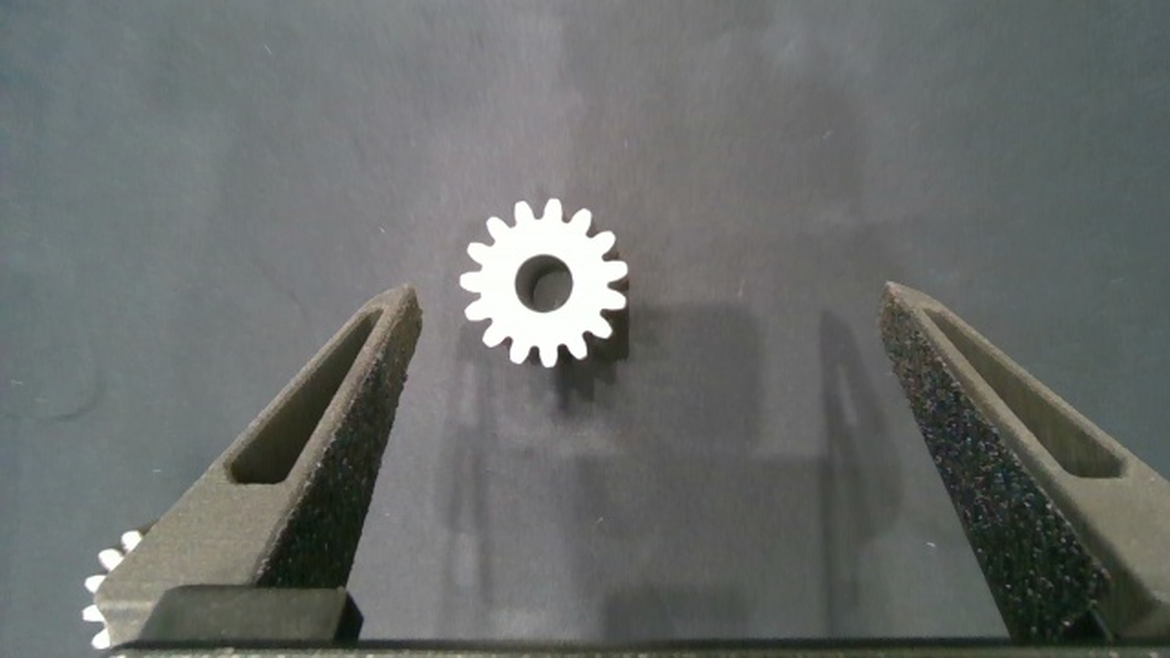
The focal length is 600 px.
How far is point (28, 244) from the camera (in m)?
0.187
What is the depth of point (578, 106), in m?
0.177
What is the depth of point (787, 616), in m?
0.171
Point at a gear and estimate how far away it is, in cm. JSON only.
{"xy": [545, 245], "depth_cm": 14.4}
